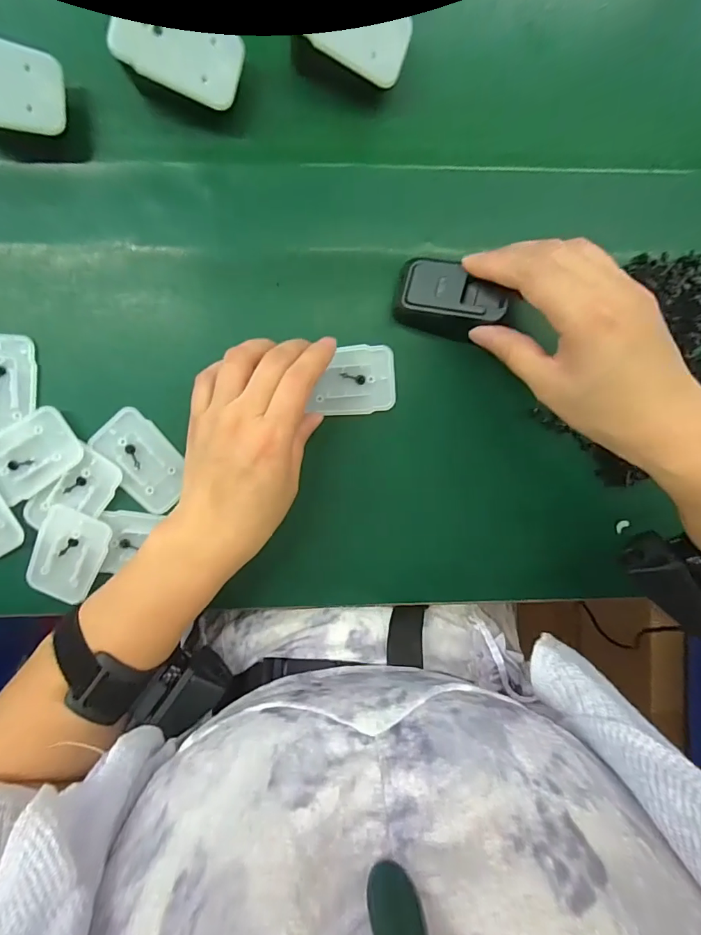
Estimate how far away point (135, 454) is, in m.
0.292
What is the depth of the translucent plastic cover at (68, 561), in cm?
29.3
